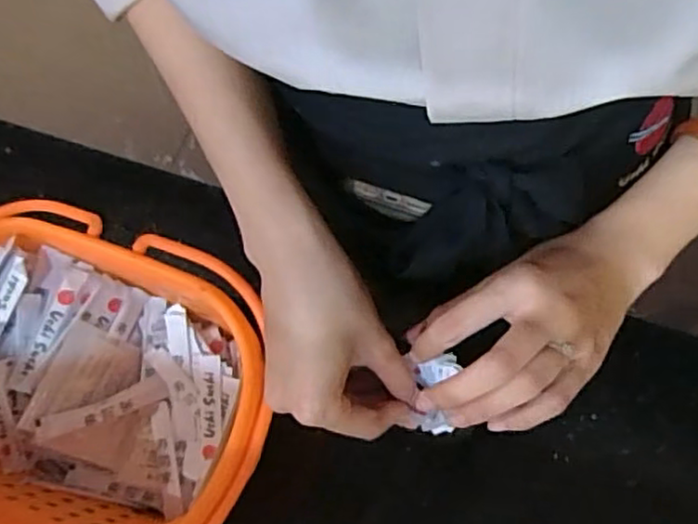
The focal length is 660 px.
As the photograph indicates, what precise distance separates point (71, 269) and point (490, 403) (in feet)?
0.887

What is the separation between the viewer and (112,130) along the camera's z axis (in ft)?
4.924

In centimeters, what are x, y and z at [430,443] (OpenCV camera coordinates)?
(5.6, 12.3, 43.3)

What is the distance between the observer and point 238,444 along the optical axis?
360mm

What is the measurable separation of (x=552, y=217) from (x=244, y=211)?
167mm

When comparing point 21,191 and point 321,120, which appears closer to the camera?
point 321,120

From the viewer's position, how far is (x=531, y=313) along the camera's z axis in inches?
12.28

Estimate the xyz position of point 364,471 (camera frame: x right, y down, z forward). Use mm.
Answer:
(11, 144, 440)

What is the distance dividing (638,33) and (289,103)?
0.216 metres

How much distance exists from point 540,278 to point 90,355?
27.6cm

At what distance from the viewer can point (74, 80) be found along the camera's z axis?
1.537m

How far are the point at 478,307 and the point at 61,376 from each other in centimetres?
25.2

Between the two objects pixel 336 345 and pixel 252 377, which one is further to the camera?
pixel 252 377

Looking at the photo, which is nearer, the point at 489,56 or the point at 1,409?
the point at 489,56

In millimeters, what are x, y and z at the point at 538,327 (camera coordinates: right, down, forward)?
(91, 32, 306)

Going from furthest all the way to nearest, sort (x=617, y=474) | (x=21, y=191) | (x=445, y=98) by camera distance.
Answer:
(x=21, y=191), (x=617, y=474), (x=445, y=98)

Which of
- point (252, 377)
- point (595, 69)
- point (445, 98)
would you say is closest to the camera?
point (595, 69)

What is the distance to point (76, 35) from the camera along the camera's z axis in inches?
60.94

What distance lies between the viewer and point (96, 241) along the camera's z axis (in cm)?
40.2

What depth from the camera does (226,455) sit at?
1.173ft

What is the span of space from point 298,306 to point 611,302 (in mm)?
165

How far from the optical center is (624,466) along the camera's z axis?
1.353 feet

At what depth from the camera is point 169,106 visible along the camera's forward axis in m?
1.499
